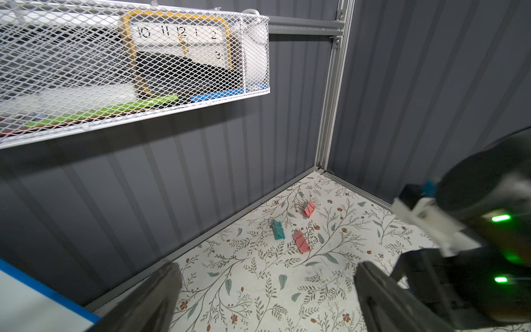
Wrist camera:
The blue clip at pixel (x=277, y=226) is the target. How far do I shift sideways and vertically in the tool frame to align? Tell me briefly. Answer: Move the gripper 3.4 cm right and 28.3 cm down.
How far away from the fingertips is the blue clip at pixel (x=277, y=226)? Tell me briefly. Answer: 43.1 cm.
